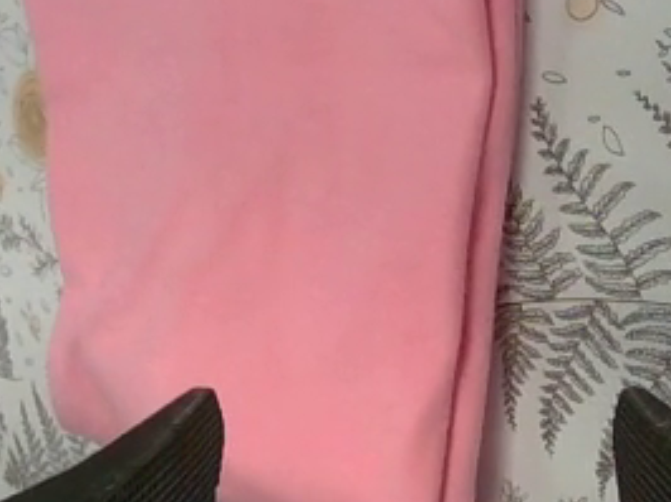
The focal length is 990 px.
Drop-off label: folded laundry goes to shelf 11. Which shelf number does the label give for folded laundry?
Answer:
The label says folded laundry goes to shelf 11.
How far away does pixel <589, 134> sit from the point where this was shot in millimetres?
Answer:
~238 mm.
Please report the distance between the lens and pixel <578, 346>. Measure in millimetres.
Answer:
~249 mm.
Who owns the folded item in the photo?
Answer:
The photo can't show that.
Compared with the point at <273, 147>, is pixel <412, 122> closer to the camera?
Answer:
Yes.
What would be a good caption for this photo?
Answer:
A folded pink cloth lies on a white surface printed with fern leaves.
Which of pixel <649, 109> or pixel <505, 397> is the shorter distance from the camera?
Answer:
Pixel <649, 109>.
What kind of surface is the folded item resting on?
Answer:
A white surface with a botanical print
